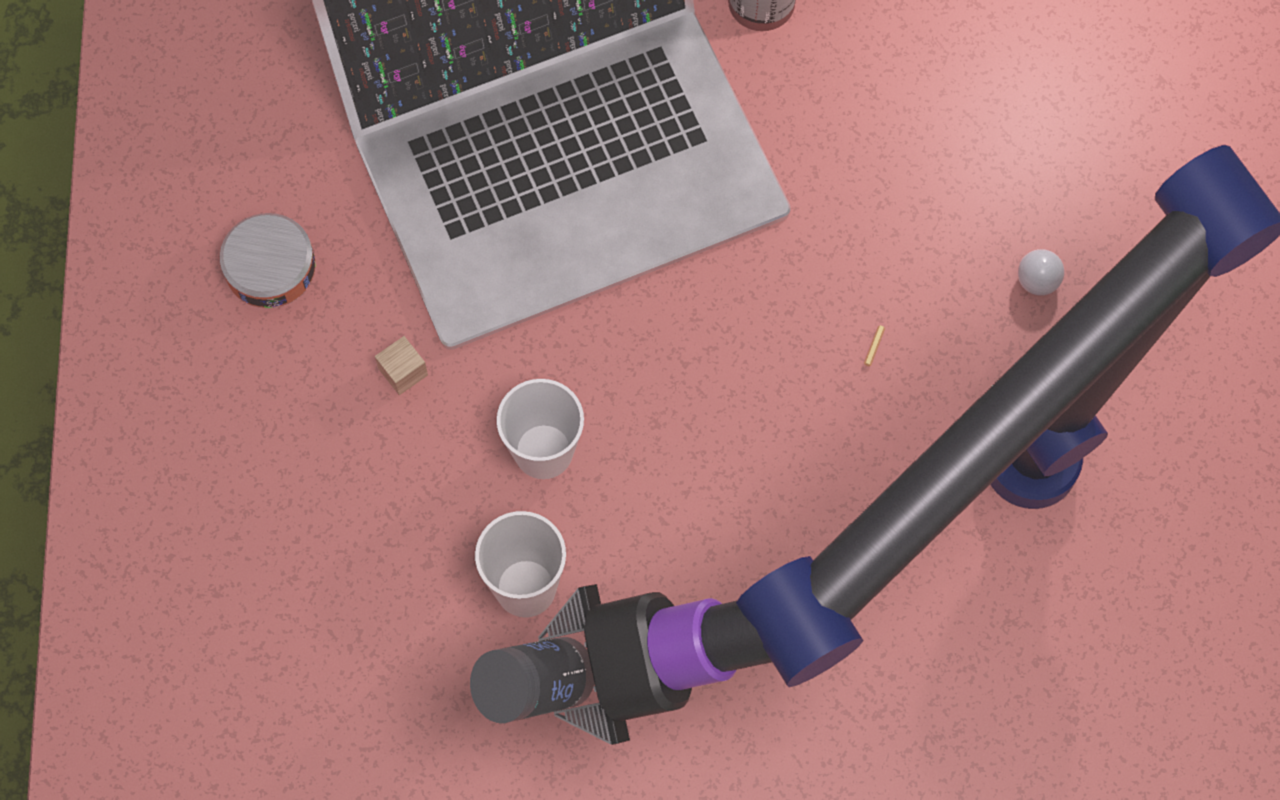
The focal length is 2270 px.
Q: Depth of the cup at <521, 562> from the viewer?
A: 2.02 m
Q: The bottle at <531, 679> and pixel <285, 230>: which is further from the camera?
A: Pixel <285, 230>
Q: the depth at the cube at <401, 365>?
A: 2.06 m
Q: Let me check the distance from the cube at <401, 365> to pixel <674, 80>.
A: 0.39 m
Q: I want to know how far the bottle at <531, 679> is from the cup at <521, 562>.
A: 0.33 m
